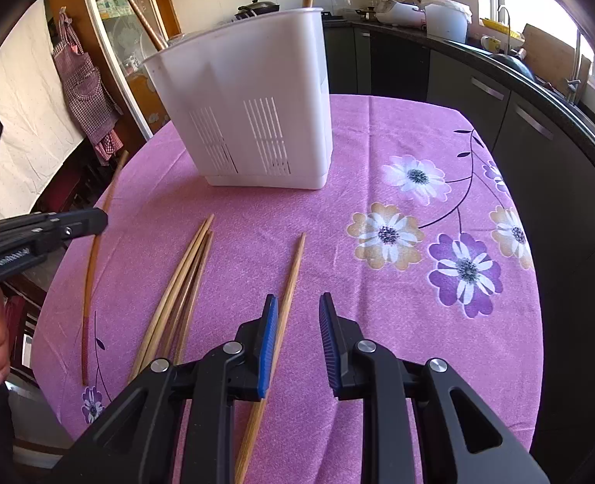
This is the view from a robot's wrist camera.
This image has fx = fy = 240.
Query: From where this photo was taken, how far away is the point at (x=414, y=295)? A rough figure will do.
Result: 148 mm
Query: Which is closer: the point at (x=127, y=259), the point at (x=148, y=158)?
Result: the point at (x=127, y=259)
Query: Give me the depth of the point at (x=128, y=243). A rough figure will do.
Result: 222 mm
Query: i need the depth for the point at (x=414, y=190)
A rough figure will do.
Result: 201 mm
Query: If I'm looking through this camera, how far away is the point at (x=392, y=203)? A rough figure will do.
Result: 197 mm
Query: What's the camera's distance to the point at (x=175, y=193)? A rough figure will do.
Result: 255 mm
